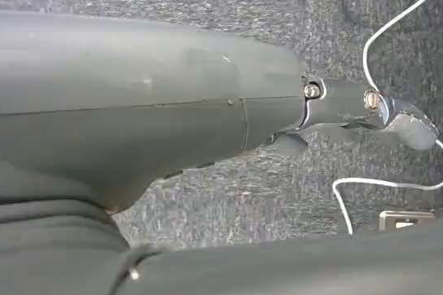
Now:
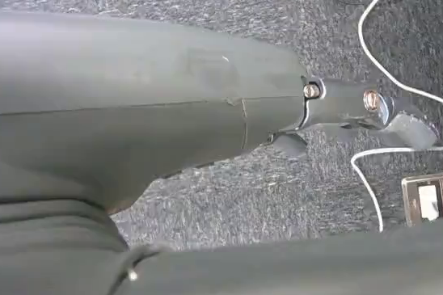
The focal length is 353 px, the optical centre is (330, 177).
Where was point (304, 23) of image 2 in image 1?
[309, 34]
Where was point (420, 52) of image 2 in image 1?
[421, 87]
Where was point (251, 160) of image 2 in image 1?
[228, 164]
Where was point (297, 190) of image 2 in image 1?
[271, 204]
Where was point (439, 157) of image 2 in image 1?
[422, 195]
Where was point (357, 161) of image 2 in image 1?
[339, 186]
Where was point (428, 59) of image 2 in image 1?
[428, 95]
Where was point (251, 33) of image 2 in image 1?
[253, 34]
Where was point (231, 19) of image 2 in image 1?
[234, 15]
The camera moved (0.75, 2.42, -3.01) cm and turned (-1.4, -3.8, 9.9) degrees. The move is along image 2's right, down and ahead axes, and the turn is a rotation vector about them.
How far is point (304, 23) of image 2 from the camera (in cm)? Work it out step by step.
Same point in image 1: (309, 34)
Lens distortion: small
Without the rotation = (309, 34) rotated by (1.4, 3.8, -9.9) degrees = (307, 28)
Shift in y = 28 - 23 = 5 px, too small to triangulate
Estimated depth ~ 68.5 cm
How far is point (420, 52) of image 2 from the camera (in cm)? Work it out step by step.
Same point in image 1: (421, 87)
Lens distortion: small
Without the rotation = (421, 87) rotated by (1.4, 3.8, -9.9) degrees = (429, 59)
Shift in x = 429 - 420 = 9 px, too small to triangulate
Estimated depth ~ 65.6 cm
